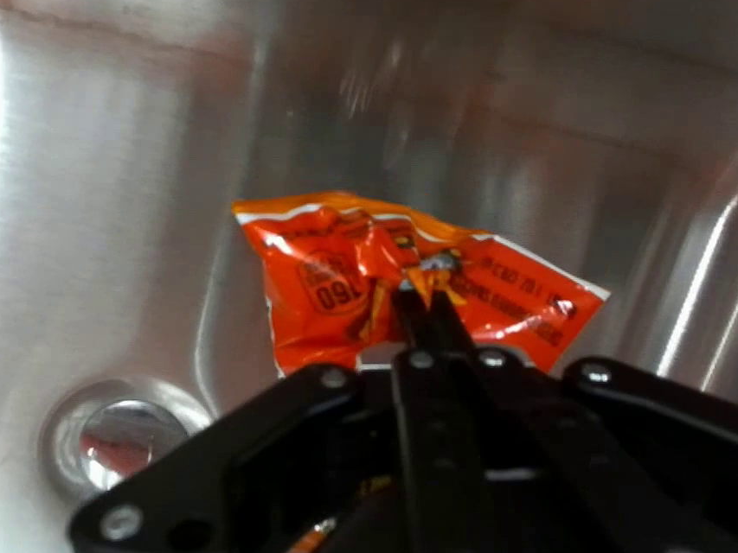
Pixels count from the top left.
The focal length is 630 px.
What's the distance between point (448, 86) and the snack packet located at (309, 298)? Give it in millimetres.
~90 millimetres
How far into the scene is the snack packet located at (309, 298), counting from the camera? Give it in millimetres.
~169 millimetres
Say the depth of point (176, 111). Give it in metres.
~0.205 metres
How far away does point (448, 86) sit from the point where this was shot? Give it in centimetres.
~21.1 centimetres
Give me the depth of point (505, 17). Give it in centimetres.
~20.4 centimetres
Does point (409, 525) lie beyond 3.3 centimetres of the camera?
yes
